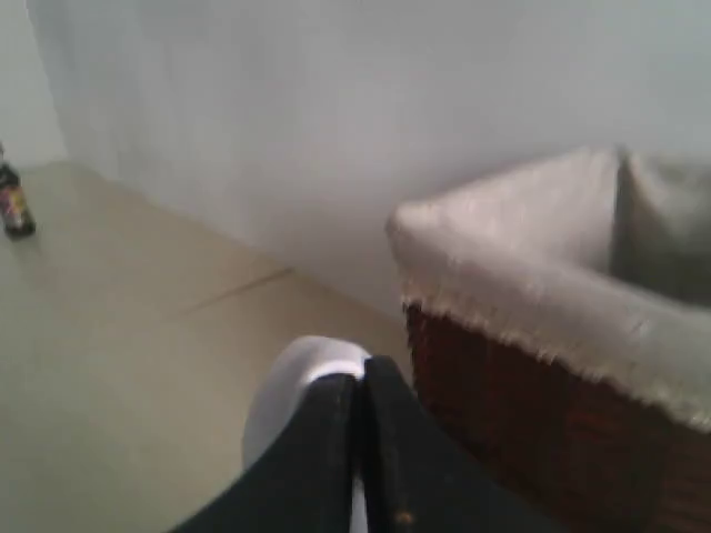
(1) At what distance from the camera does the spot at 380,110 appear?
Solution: roughly 778 millimeters
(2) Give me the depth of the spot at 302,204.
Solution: roughly 1001 millimeters
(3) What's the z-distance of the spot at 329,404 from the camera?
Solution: roughly 93 millimeters
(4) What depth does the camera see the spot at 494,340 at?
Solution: roughly 337 millimeters
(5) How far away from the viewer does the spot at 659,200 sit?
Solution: roughly 517 millimeters
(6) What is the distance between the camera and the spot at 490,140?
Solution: roughly 663 millimeters
